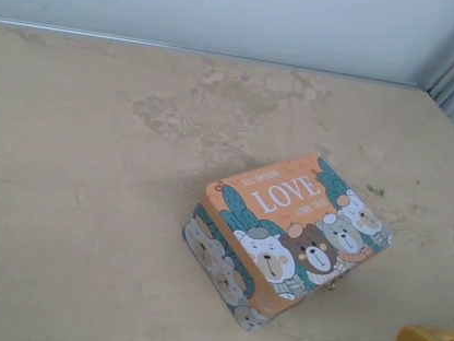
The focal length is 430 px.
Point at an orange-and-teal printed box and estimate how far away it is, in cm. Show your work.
Position in the image: (275, 231)
Endpoints: (247, 173), (319, 286)
Size in pixels = √((319 - 247)² + (286 - 173)²) = 134 px
Real size ≈ 12.7 cm
Depth = focal length × real size / size in pixels = 430 × 12.7 / 134 = 40.8 cm
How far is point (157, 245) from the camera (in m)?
0.429
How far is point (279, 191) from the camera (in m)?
0.424
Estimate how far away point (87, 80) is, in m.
0.557
